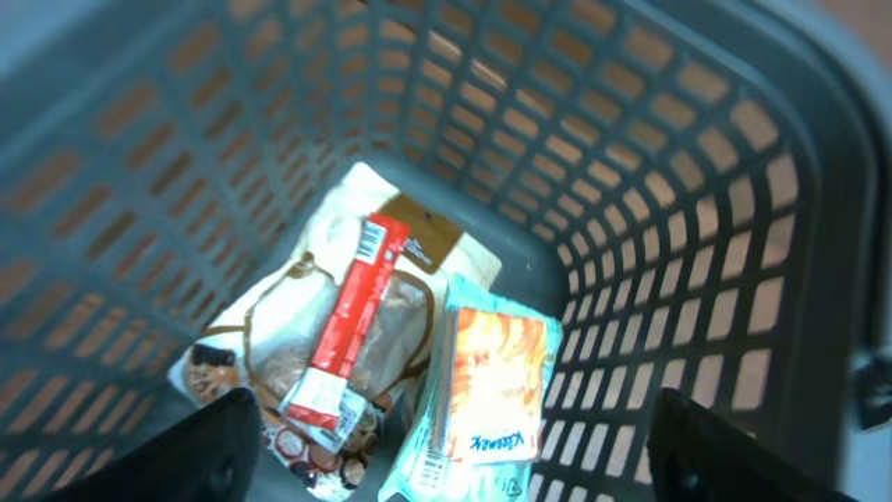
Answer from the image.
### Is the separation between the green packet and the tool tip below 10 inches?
yep

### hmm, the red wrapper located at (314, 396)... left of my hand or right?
left

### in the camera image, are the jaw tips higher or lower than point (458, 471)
higher

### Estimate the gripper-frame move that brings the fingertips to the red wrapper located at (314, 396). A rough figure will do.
left by 3 inches; down by 6 inches; forward by 6 inches

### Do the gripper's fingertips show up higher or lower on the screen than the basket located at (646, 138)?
lower

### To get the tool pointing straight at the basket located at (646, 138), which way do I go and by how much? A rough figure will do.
right by 5 inches; up by 0 inches

